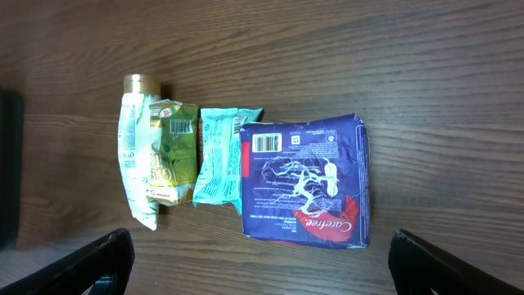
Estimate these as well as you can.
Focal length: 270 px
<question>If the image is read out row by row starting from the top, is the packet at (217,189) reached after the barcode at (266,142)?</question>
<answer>Yes.</answer>
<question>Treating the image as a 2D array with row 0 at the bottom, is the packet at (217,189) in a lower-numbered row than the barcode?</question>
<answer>Yes.</answer>
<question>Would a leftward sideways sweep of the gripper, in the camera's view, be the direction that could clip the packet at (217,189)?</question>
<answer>Yes.</answer>
